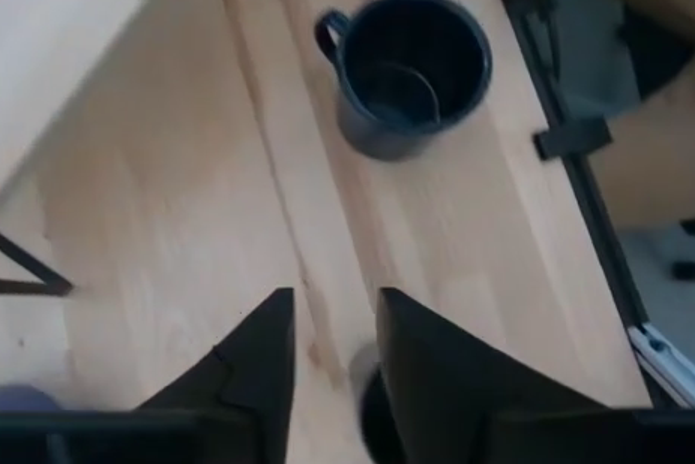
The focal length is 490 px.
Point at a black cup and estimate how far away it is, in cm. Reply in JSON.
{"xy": [407, 53], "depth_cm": 38.5}
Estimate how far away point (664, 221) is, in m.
0.651
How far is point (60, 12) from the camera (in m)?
0.259
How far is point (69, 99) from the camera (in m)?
0.252
